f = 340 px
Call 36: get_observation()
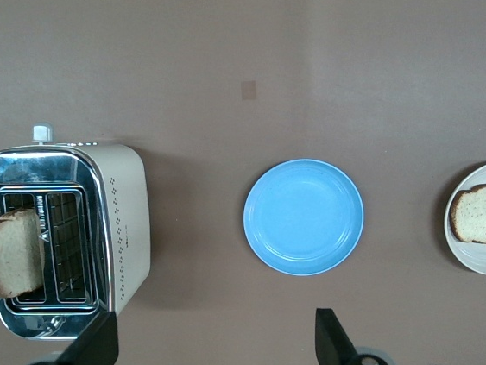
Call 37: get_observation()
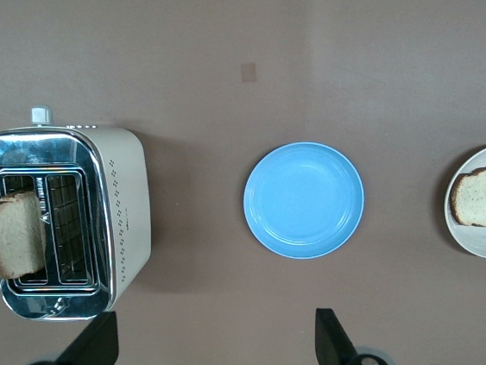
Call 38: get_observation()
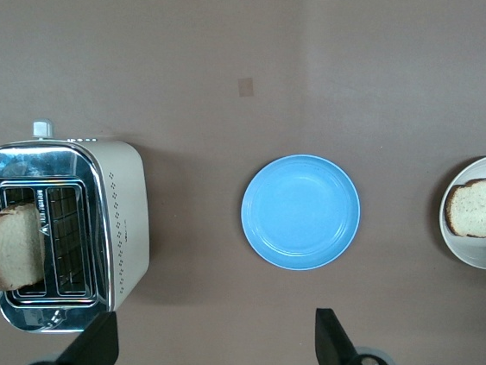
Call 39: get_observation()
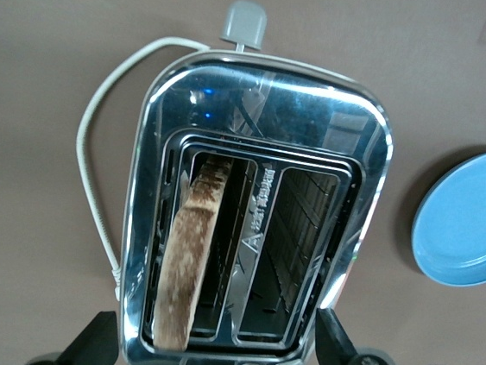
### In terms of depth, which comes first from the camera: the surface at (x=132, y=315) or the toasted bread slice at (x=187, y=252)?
In this photo, of the surface at (x=132, y=315) and the toasted bread slice at (x=187, y=252), the one closer to the camera is the toasted bread slice at (x=187, y=252).

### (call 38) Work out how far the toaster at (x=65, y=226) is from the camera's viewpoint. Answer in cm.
The z-distance from the camera to the toaster at (x=65, y=226) is 43.5 cm.

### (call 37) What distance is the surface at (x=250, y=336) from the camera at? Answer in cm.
The estimated depth of the surface at (x=250, y=336) from the camera is 62.0 cm.

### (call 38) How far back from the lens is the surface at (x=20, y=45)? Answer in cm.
The scene depth at the surface at (x=20, y=45) is 55.3 cm.

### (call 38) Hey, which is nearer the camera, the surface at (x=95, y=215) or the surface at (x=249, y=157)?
Between the surface at (x=95, y=215) and the surface at (x=249, y=157), the lens is nearest to the surface at (x=95, y=215).

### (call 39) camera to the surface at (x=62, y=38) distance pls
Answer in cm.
The distance between the lens and the surface at (x=62, y=38) is 31.7 cm.

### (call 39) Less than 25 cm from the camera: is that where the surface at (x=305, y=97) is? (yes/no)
yes

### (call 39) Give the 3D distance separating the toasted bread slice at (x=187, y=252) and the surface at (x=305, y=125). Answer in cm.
A straight line from the toasted bread slice at (x=187, y=252) to the surface at (x=305, y=125) would be 9.4 cm long.

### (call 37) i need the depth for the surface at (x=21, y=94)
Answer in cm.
Relative to the camera, the surface at (x=21, y=94) sits at a depth of 55.5 cm.

